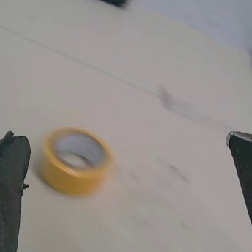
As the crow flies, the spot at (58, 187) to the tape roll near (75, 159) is 3.4 cm.
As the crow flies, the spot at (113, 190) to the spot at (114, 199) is 0.9 cm.
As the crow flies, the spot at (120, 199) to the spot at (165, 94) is 22.0 cm.
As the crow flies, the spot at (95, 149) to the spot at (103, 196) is 3.7 cm.
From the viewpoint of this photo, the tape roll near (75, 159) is 22.1 cm away.
